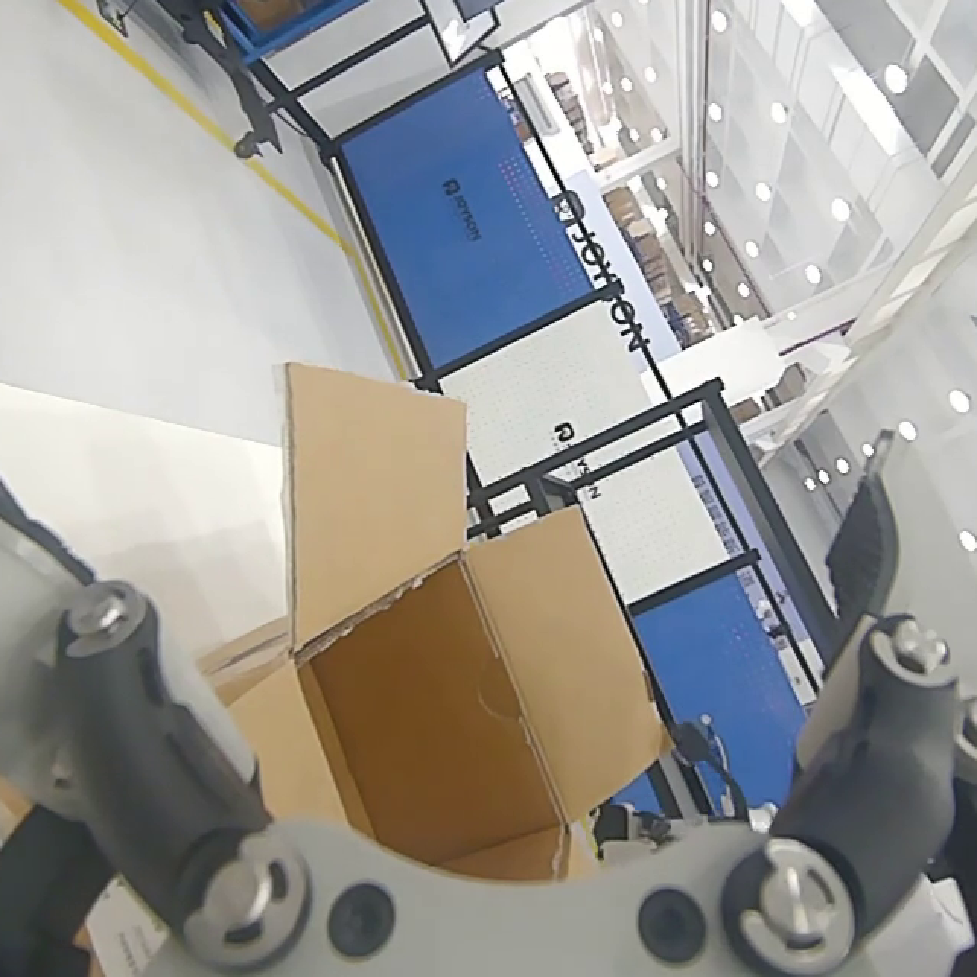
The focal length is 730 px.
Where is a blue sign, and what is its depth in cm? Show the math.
Pixel: (457, 209)
Opposite edges: (382, 252), (536, 180)
Apparent size = √((536 − 382)² + (252 − 180)²) = 170 px
Physical size ≈ 85.8 cm
Depth = focal length × physical size ÷ apparent size = 730 × 85.8 ÷ 170 = 368.4 cm
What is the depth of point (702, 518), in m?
3.15
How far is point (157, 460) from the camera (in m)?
0.53
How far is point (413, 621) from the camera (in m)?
0.59
